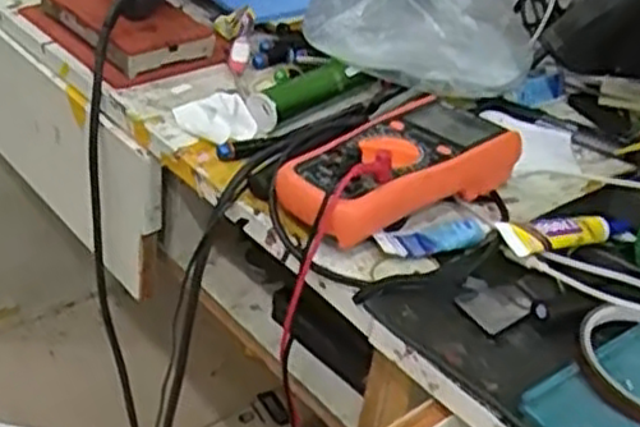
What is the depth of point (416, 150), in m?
0.599
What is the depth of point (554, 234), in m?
0.564
